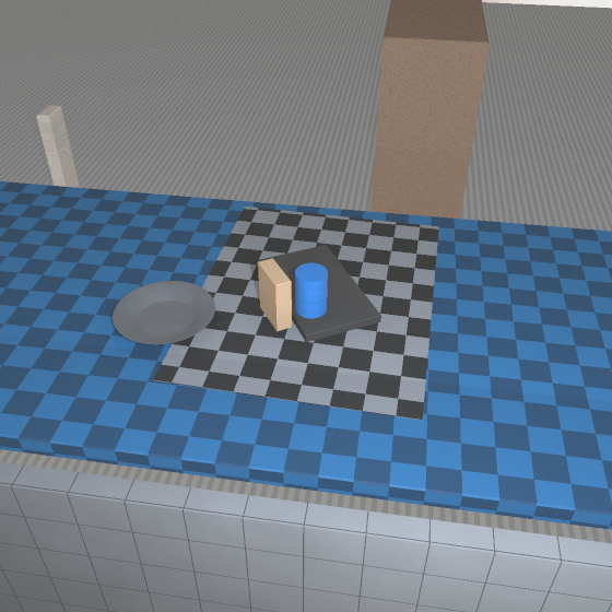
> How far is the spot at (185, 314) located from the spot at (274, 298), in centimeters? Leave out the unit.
14.3
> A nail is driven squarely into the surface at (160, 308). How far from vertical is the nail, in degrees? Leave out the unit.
0
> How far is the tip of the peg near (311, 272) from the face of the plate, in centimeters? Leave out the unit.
6.3
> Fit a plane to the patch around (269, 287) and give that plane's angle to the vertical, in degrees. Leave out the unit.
1
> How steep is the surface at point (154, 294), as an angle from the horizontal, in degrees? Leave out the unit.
24
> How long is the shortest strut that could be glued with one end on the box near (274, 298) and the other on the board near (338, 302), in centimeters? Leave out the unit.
0.6
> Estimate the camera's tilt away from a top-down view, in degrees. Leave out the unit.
51
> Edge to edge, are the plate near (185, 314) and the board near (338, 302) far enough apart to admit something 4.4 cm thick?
yes
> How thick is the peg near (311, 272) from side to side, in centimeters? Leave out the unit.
4.5
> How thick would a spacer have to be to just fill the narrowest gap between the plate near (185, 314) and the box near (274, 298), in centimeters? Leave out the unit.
6.4
